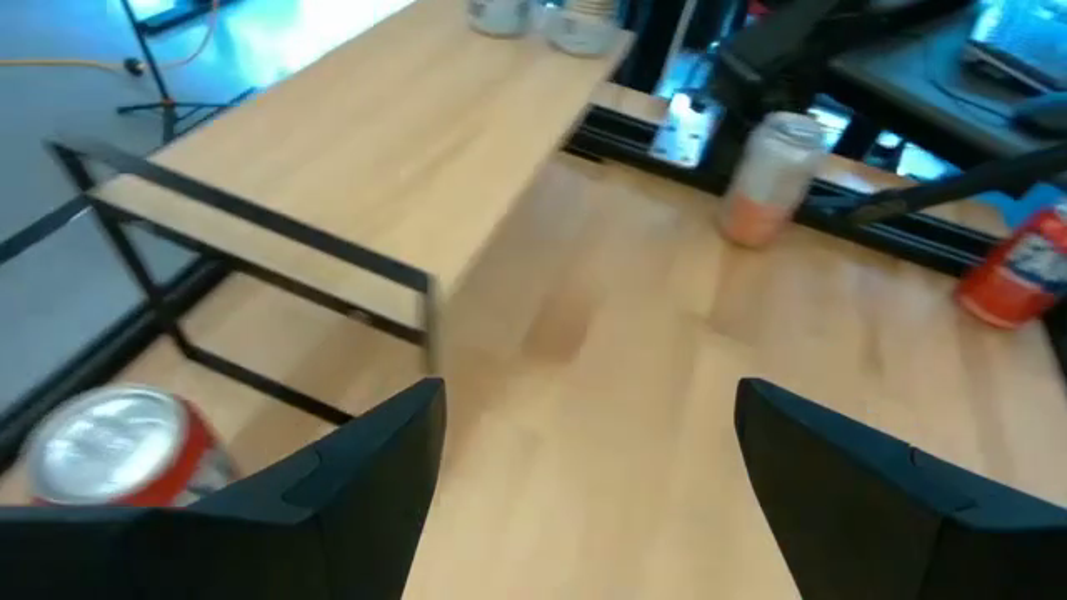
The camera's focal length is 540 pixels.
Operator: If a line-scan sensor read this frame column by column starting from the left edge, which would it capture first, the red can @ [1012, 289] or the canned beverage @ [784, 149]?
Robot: the canned beverage
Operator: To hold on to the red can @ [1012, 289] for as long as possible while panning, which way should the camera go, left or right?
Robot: right
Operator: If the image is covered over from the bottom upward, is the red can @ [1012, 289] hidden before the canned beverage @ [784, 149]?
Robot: yes
